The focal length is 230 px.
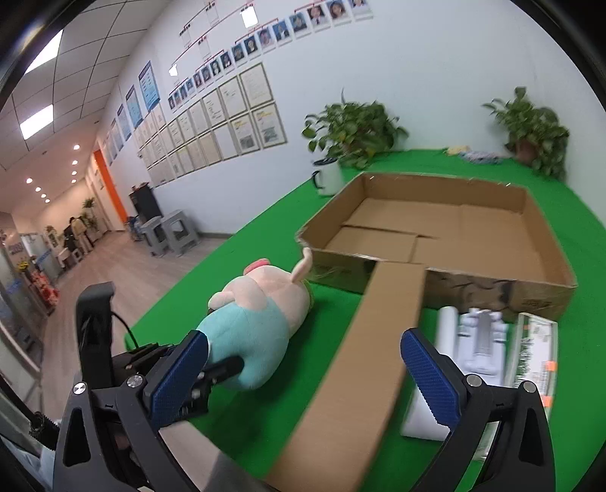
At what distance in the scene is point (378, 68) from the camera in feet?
2.948

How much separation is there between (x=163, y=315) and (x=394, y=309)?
38.5cm

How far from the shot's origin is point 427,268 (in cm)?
24.0

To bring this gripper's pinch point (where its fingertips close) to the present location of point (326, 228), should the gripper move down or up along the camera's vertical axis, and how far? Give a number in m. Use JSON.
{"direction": "up", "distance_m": 0.099}

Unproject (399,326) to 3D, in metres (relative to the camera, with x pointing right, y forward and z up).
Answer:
(0.087, 0.195, -0.058)

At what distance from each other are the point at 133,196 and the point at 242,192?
2.145m

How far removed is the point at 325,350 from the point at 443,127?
1305mm

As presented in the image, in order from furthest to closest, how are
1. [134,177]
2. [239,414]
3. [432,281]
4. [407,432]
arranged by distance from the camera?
[134,177], [432,281], [239,414], [407,432]

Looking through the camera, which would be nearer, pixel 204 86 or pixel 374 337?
pixel 374 337

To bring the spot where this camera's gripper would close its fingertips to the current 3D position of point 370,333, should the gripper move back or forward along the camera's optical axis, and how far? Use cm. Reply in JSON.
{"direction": "forward", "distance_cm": 6.9}

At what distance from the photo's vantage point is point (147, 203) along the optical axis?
9.311 ft

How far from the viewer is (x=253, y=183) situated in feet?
6.182

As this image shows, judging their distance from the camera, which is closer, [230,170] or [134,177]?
[230,170]

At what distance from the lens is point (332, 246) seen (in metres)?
0.411

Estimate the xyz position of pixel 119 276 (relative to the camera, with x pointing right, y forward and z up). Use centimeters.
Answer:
(-238.5, 233.3, -18.0)

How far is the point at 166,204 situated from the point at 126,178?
5.005 ft

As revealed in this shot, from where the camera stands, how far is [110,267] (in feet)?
8.920

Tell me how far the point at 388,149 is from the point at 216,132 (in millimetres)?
1503

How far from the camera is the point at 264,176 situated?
1789mm

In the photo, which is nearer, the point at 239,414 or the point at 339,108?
the point at 239,414

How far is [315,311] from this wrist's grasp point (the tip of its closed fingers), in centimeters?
17.6

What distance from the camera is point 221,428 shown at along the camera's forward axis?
0.190 meters

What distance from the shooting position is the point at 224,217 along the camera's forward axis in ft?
7.775

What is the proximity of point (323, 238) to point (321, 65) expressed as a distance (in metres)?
1.305

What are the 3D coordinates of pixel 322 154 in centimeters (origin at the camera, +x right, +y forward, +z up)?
(12.5, 143.2, 72.3)

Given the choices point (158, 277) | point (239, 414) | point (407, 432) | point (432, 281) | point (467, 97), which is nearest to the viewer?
point (407, 432)

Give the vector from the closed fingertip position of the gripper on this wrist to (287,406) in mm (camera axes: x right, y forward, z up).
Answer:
(-17, 73, -108)
